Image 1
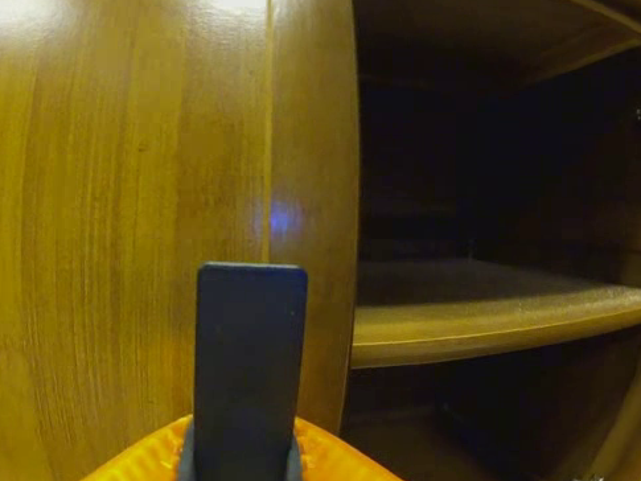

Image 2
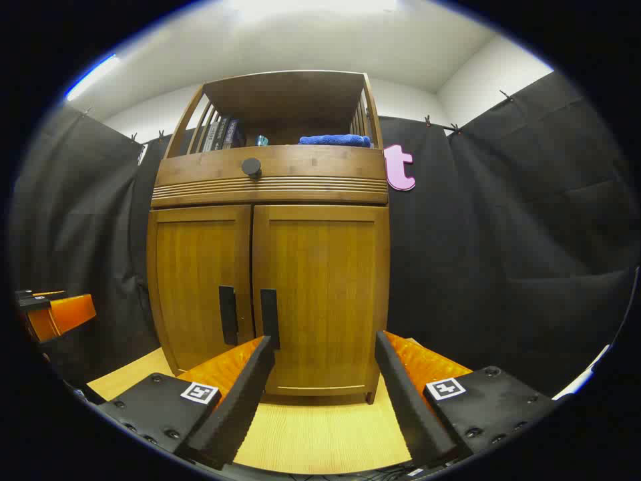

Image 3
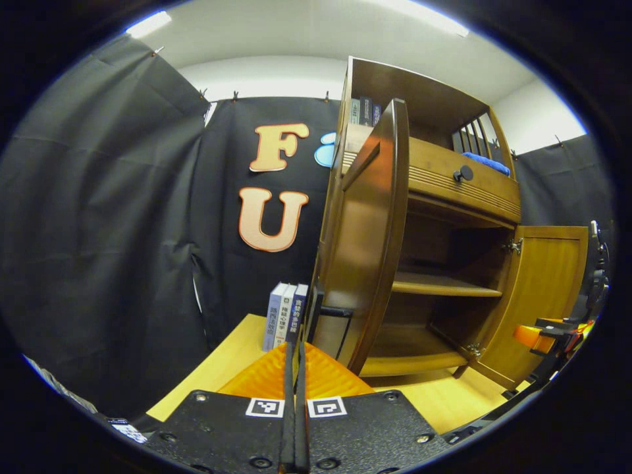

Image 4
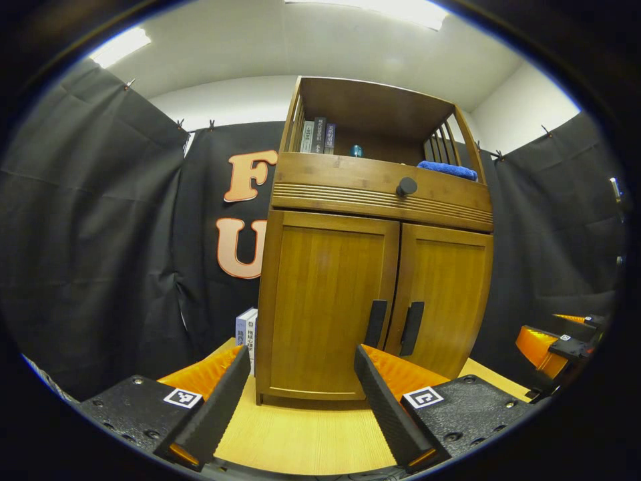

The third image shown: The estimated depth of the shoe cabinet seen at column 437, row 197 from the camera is 15.3 inches.
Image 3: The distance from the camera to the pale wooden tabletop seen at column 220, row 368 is 17.0 inches.
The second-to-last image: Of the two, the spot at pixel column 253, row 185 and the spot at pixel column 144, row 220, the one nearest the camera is the spot at pixel column 144, row 220.
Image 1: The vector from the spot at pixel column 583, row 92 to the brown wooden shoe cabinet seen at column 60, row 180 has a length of 15.5 inches.
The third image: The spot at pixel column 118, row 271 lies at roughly 20.1 inches from the camera.
